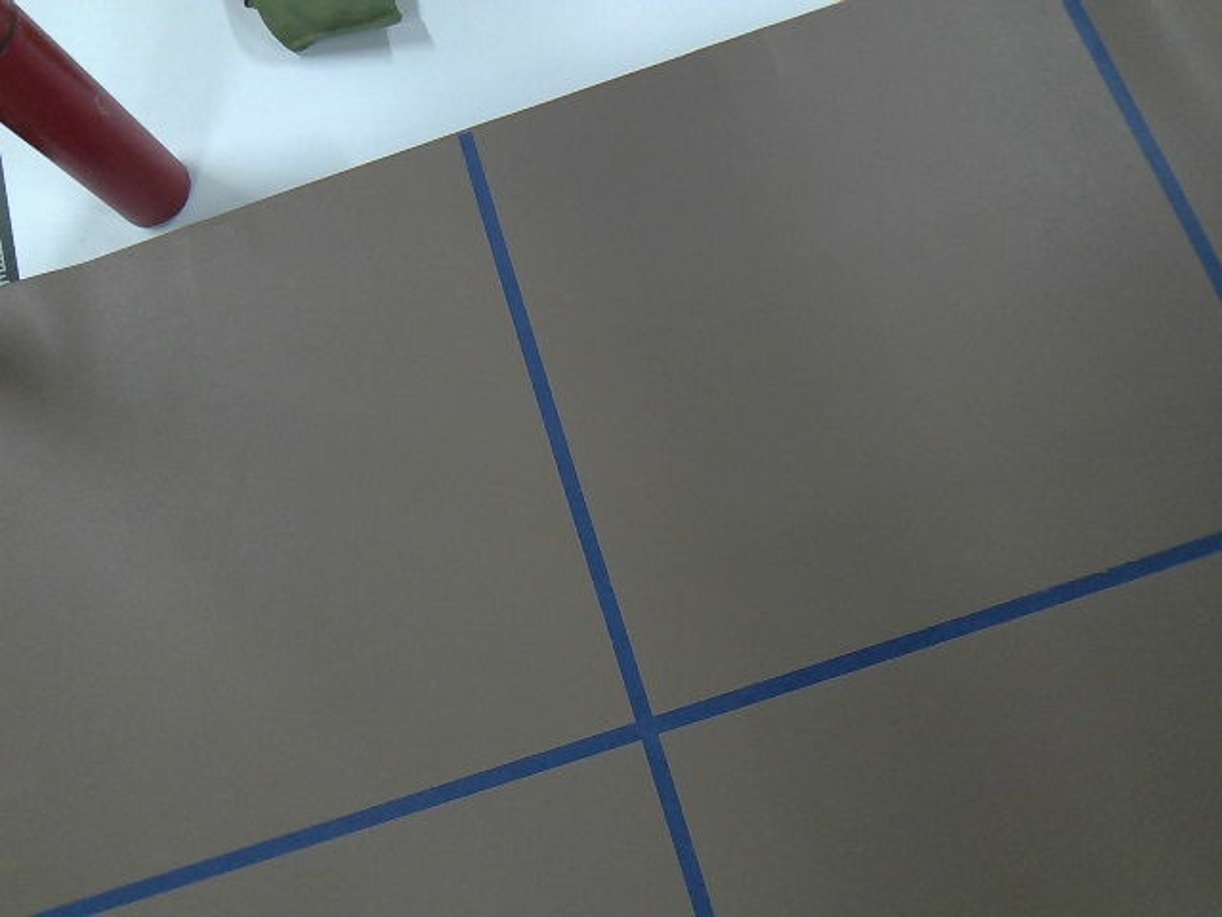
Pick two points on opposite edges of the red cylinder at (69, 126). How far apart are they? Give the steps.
Actual size ≈ 6.0 cm
Endpoints: (44, 153), (103, 91)
Apparent size = √((103 − 44)² + (153 − 91)²) = 86 px
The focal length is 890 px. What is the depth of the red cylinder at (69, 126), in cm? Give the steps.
Depth = focal length × actual size ÷ apparent size = 890 × 6.0 ÷ 86 = 62.1 cm
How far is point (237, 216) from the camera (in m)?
0.596
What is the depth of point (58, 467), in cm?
56.9
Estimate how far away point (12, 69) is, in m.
0.555
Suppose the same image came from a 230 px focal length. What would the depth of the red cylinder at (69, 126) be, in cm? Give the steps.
Depth = focal length × actual size ÷ apparent size = 230 × 6.0 ÷ 86 = 16.0 cm
